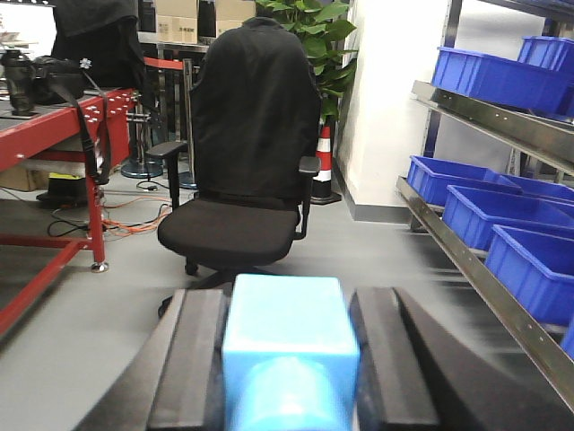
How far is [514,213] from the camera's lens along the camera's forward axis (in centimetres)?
202.9

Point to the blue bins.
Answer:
(502, 216)

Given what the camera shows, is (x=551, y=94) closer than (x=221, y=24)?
Yes

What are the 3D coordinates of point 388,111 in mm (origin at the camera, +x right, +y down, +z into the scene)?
(600, -524, 2613)

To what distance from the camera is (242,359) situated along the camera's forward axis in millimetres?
83

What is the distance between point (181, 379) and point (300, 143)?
1.849 meters

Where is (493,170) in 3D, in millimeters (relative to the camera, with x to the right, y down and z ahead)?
(1246, -185, 2690)

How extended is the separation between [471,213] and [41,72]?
5.796 feet

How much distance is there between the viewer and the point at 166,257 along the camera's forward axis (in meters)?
2.210

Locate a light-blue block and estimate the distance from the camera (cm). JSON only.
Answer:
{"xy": [289, 341], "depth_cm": 8.4}

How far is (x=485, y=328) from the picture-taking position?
1.914 meters

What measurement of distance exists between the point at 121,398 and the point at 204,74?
6.316 feet

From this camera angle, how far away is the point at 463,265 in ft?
5.638

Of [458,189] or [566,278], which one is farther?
[458,189]

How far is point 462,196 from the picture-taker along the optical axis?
6.413 feet

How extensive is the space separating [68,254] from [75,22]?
3.631 feet

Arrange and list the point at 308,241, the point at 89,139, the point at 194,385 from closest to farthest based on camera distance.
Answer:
the point at 194,385, the point at 89,139, the point at 308,241

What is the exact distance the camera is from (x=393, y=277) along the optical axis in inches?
87.74

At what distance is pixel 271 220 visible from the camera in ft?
5.739

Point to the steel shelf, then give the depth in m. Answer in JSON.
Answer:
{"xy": [465, 247], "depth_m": 1.755}
